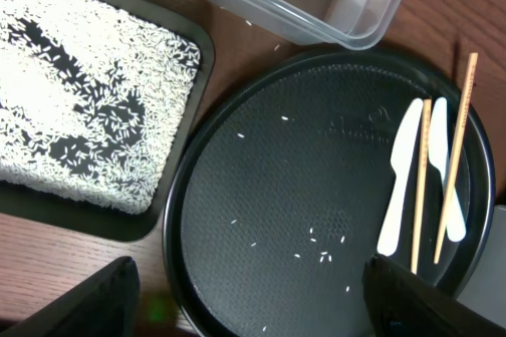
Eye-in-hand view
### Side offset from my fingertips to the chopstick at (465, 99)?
Should be 21.4 cm right.

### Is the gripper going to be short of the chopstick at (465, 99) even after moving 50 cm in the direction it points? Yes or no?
no

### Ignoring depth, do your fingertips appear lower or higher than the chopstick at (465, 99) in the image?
The fingertips are lower in the image.

